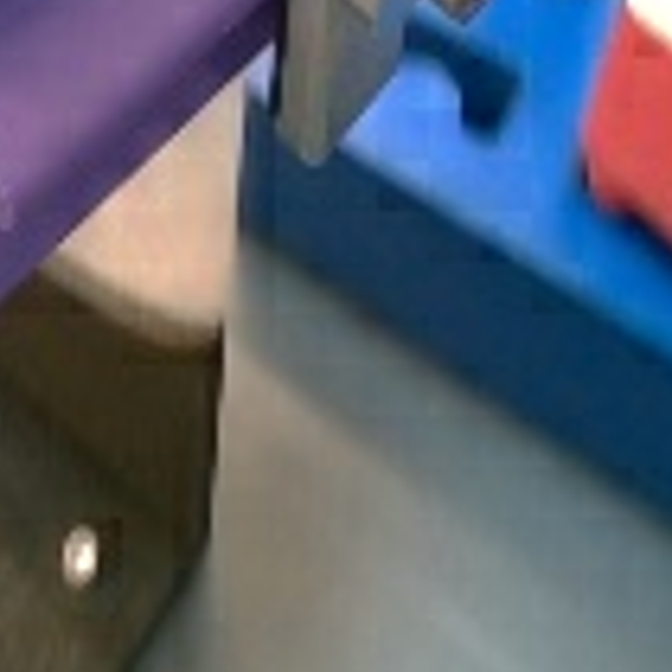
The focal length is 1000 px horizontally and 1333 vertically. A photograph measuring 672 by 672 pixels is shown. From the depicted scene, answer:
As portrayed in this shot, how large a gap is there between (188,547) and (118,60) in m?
0.176

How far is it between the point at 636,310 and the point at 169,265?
0.145 meters

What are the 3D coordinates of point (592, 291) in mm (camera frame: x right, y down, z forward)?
(68, -10, 290)

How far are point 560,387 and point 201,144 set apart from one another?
5.54 inches

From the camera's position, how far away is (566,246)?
0.297 m

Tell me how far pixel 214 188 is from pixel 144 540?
0.113 meters

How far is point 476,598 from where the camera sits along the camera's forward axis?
0.298 m

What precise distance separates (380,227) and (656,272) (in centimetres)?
7.7

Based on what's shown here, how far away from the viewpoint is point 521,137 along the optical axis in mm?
316

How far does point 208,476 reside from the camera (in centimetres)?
26.8

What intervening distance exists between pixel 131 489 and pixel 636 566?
0.474ft

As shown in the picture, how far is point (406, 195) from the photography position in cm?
30.3

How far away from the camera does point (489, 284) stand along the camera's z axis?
30.5 cm

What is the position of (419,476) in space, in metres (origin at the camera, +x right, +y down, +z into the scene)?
(0.023, 0.031, 0.313)

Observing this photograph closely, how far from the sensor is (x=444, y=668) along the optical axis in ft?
0.939

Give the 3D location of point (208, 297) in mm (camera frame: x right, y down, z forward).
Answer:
(-43, -10, 333)

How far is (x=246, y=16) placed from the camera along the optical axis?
13.0cm

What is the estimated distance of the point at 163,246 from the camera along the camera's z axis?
1.117ft
